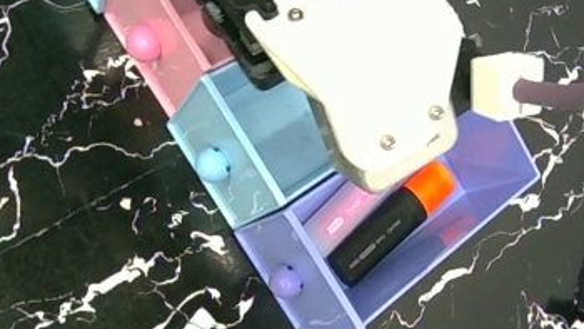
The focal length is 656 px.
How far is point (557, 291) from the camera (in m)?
0.499
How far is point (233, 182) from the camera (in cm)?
34.3
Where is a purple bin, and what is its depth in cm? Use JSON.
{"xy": [401, 268], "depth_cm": 41.2}
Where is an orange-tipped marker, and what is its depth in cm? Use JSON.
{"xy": [386, 228], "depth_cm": 41.9}
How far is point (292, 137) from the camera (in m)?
0.413
